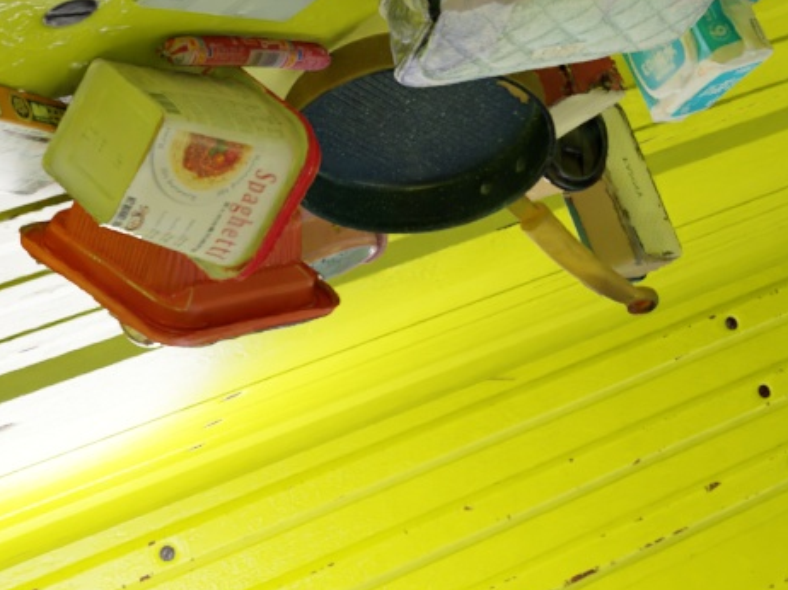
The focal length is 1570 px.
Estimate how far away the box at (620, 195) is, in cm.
145.7
